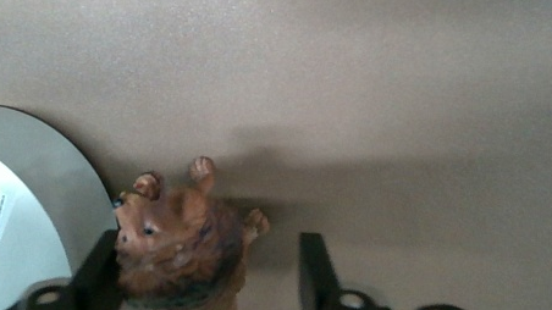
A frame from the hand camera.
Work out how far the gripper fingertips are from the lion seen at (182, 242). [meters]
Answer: 0.045 meters.
